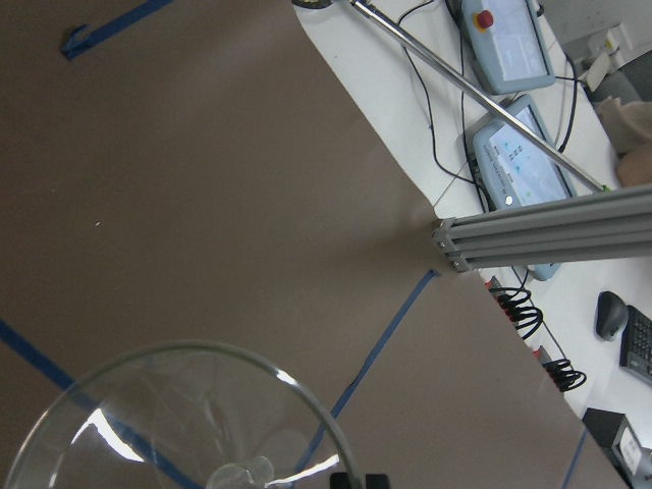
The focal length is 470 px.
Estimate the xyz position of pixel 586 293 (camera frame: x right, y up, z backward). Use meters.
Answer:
(0.497, -0.089, -0.906)

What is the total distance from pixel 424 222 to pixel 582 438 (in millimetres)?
418

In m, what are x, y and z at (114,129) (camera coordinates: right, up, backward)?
(-0.173, 0.096, -0.386)

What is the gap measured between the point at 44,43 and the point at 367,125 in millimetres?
309

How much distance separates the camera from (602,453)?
708 millimetres

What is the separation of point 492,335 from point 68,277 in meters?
0.471

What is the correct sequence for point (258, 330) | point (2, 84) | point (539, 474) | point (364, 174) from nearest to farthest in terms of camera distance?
point (2, 84) → point (258, 330) → point (364, 174) → point (539, 474)

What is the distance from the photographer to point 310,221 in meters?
0.473

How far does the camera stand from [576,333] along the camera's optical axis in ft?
2.874

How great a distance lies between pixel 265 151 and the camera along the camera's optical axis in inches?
17.96

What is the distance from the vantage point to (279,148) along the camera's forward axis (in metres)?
0.464

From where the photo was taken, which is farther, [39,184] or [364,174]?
[364,174]

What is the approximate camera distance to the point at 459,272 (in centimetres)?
57.3

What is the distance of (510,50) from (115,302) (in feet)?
2.555

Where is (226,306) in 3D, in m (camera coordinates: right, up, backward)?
(-0.088, -0.052, -0.418)

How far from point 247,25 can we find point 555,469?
667 millimetres

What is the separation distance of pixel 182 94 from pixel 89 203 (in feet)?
0.418

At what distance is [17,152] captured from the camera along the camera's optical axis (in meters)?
0.349

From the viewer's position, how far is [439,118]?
765 mm

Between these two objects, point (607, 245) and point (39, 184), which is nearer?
point (39, 184)

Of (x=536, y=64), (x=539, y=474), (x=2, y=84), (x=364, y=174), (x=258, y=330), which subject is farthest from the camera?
(x=536, y=64)

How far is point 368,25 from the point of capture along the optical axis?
0.704 metres

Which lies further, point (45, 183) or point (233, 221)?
point (233, 221)
